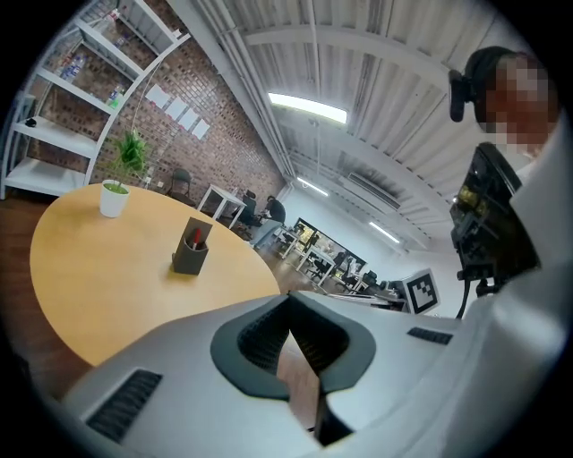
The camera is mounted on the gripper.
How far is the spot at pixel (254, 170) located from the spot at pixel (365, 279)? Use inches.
175.1
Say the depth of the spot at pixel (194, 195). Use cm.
236.0
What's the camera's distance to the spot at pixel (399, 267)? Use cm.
392.9
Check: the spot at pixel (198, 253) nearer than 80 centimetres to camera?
Yes.
